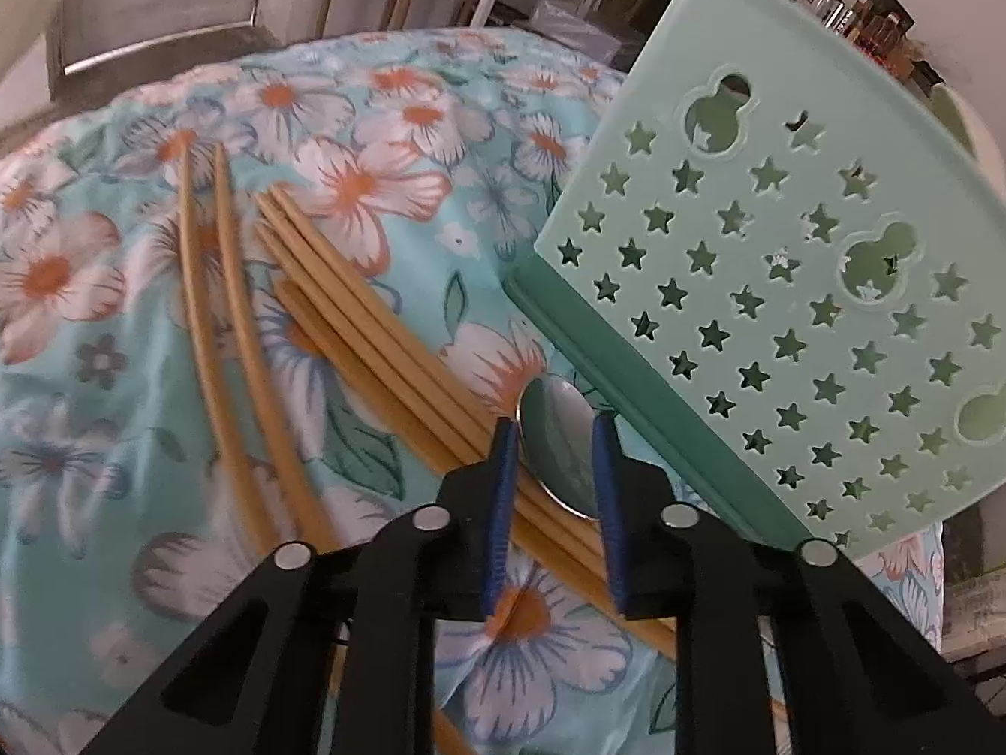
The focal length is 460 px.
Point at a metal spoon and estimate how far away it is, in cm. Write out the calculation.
Position in the image: (554, 413)
Endpoints: (555, 375), (558, 503)
Apparent size = √((558 − 555)² + (503 − 375)²) = 128 px
Real size ≈ 3.7 cm
Depth = focal length × real size ÷ apparent size = 460 × 3.7 ÷ 128 = 13.3 cm
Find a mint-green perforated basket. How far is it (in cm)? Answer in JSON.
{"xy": [771, 261], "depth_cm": 11.9}
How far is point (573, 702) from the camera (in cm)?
9.0
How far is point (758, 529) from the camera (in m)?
0.147
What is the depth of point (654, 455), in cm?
15.8
